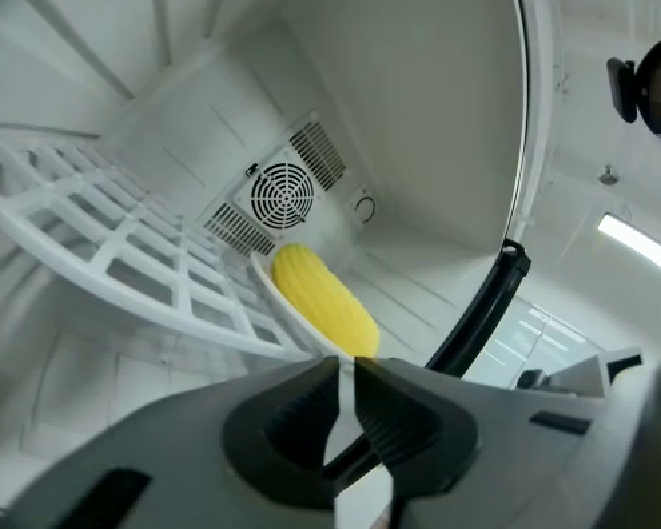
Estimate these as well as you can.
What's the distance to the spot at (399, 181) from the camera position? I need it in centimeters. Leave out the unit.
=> 26.1
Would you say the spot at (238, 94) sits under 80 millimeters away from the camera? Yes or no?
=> No
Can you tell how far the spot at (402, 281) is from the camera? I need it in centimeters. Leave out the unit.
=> 28.5
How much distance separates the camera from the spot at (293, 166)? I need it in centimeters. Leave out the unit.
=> 22.0
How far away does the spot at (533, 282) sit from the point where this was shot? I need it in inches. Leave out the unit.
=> 75.4
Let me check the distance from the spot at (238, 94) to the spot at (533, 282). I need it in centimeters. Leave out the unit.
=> 329.9
